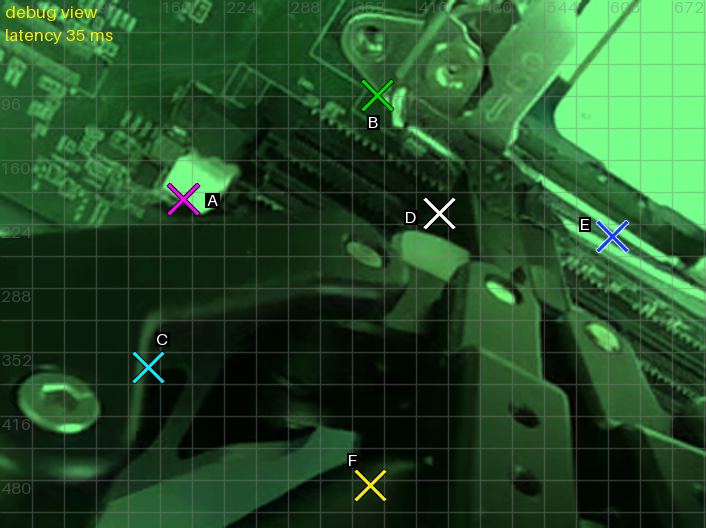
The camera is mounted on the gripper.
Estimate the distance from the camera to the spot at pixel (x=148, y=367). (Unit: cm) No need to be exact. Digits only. 9
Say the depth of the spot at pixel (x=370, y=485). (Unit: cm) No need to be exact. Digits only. 8
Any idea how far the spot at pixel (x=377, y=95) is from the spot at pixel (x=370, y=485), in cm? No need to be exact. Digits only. 8
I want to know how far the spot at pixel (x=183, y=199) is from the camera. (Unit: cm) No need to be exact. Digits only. 15
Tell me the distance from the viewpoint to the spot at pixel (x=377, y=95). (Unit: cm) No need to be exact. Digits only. 15
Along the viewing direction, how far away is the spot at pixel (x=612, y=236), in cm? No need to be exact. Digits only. 16
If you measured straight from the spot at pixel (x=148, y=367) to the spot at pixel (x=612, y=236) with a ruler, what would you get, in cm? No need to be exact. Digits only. 10
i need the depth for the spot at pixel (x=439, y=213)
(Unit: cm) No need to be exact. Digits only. 16
